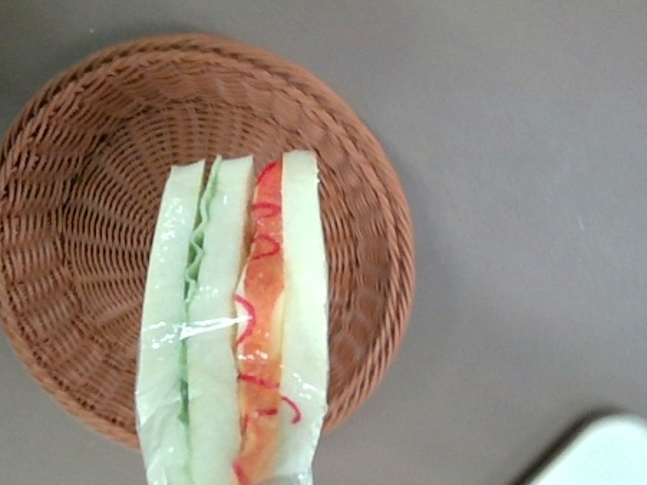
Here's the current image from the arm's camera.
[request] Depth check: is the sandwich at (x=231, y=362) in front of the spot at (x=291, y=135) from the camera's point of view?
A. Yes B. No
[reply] A. Yes
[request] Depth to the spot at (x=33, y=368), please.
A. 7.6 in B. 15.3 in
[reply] B. 15.3 in
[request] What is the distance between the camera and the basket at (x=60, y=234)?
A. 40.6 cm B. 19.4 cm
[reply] A. 40.6 cm
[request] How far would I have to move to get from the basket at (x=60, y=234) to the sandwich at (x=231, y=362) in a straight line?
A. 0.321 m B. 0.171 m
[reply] A. 0.321 m
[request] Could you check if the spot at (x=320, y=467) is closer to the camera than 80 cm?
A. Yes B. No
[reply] A. Yes
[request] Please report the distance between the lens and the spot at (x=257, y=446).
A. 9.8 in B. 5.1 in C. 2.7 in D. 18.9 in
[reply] B. 5.1 in
